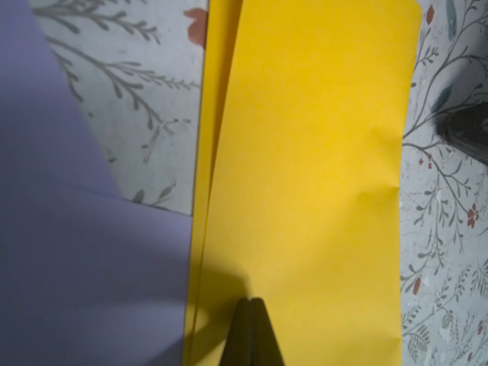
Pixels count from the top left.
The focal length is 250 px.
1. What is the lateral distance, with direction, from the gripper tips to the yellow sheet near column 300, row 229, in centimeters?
About 2.2 centimeters right.
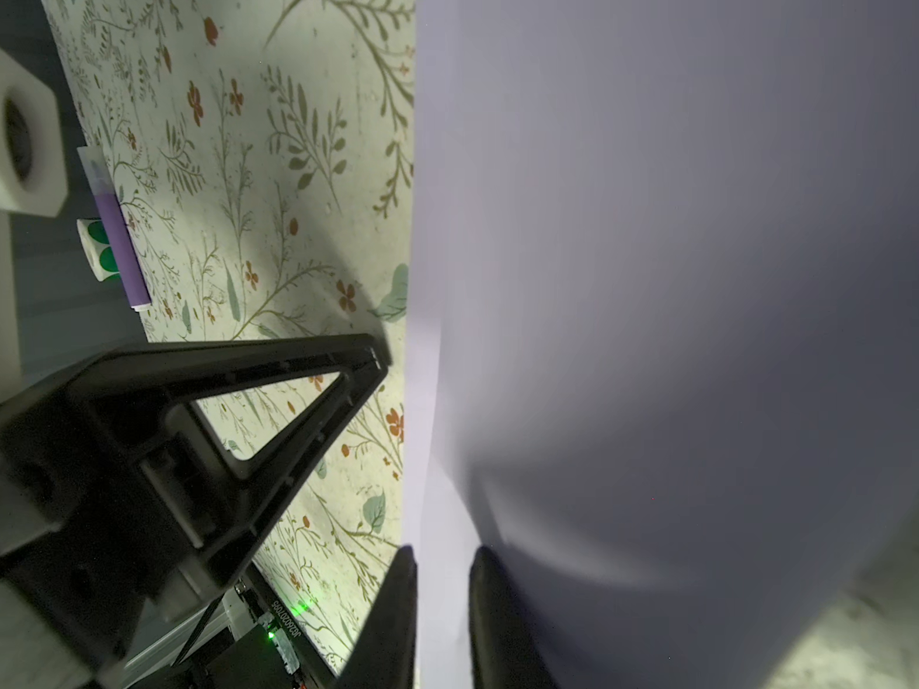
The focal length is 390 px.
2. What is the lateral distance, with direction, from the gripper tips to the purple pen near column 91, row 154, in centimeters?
About 30.3 centimeters left.
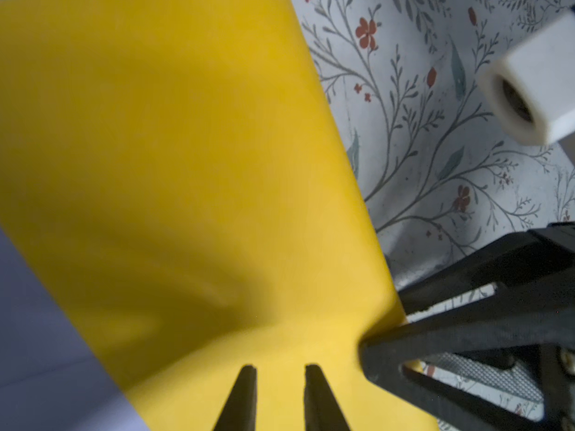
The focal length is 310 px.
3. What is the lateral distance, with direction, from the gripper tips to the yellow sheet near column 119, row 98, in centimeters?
About 4.5 centimeters left.
